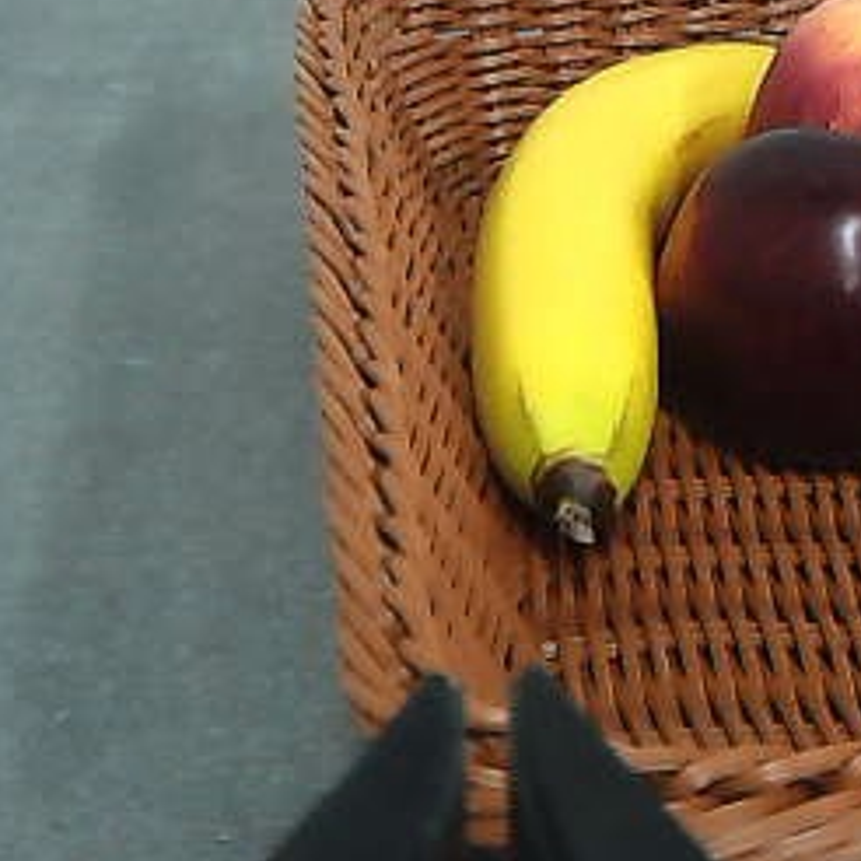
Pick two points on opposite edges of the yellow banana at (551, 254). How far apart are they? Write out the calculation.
Real span ≈ 3.9 cm
Endpoints: (479, 232), (652, 287)
Apparent span = √((652 - 479)² + (287 - 232)²) = 182 px
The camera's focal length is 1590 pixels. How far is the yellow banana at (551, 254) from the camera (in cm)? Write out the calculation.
Depth = focal length × real span / apparent span = 1590 × 3.9 / 182 = 34.1 cm
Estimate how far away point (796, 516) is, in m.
0.32
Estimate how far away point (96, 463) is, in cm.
34.1
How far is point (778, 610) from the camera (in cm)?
29.6
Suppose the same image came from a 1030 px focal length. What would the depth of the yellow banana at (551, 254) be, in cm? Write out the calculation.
Depth = focal length × real span / apparent span = 1030 × 3.9 / 182 = 22.1 cm
